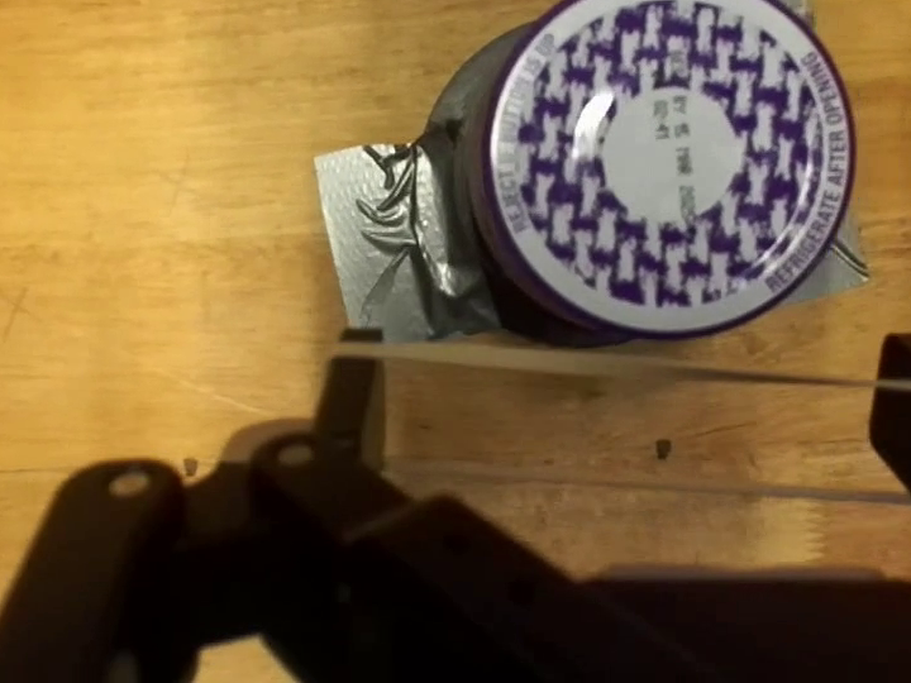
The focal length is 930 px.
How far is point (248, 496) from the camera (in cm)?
11.2
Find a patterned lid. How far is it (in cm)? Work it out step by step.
Position in the image: (669, 128)
Edges: (480, 151), (852, 151)
Size in pixels = 852 - 480 = 372 px
True size: about 6.4 cm
Distance from the camera = focal length * true size / size in pixels = 930 * 6.4 / 372 = 16.0 cm
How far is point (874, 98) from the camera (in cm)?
29.5
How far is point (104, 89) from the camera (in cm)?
29.9
